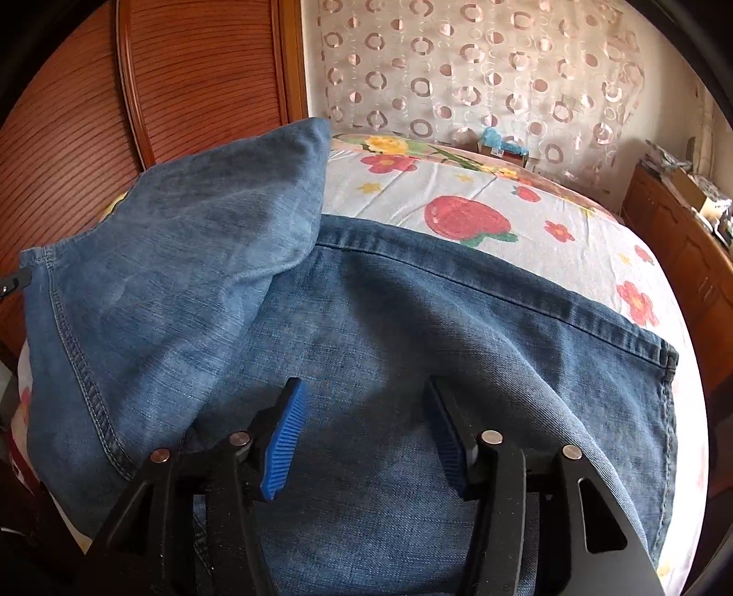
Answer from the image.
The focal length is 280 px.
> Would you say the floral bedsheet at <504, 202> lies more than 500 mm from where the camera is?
No.
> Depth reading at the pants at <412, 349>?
Roughly 140 mm.
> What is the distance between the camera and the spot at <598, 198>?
Roughly 1277 mm.
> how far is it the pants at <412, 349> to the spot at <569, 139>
Roughly 1923 mm.
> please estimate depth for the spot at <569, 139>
Roughly 1154 mm.
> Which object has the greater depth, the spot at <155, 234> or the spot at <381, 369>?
The spot at <155, 234>.
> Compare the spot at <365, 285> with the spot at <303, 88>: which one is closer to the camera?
The spot at <365, 285>.
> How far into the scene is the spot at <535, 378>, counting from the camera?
Roughly 112 mm.
